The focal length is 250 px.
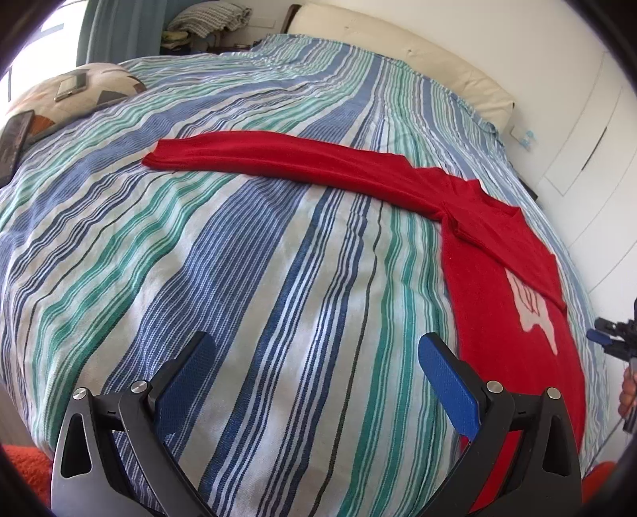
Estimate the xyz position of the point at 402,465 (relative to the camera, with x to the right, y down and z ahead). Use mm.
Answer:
(49, 111, 96)

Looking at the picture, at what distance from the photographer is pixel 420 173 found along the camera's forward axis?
31.7 centimetres

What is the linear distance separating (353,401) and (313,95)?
1.969ft

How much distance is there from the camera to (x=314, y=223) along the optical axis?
0.18 metres

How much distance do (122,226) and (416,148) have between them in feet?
1.57

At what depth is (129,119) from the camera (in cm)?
22.0

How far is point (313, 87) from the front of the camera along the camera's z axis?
0.55m

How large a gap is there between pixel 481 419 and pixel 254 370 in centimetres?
10.0

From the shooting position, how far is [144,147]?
195mm

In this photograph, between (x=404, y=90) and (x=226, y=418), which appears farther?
(x=404, y=90)

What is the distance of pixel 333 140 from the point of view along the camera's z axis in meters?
0.30

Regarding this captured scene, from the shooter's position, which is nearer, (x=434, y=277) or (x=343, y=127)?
(x=434, y=277)

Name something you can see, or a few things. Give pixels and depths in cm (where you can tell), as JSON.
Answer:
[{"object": "patterned pillow", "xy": [67, 92]}, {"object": "red sweater", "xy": [509, 286], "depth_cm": 22.5}, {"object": "cream headboard", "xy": [398, 52]}, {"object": "orange rug", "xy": [20, 461]}, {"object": "striped bedspread", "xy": [247, 254], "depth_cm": 15.1}]

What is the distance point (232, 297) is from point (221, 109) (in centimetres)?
30.4

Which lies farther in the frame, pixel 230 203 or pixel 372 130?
pixel 372 130

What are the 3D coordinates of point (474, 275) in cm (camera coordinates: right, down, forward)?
(16.1, 0.9, 21.1)

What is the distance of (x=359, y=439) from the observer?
10.3cm

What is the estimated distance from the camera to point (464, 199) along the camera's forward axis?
1.057 feet
